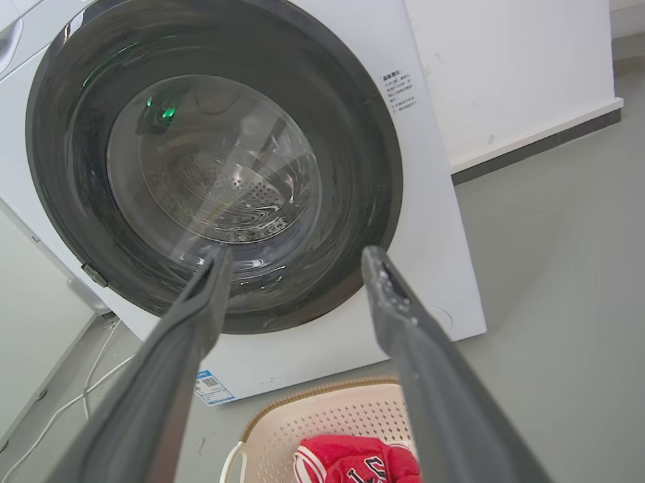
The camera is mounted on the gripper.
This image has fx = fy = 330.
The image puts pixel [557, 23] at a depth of 0.869 meters.
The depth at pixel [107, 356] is 1.165 meters.
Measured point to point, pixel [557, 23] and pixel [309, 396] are 1.084 meters apart.
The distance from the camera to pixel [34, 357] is 1.034 meters.
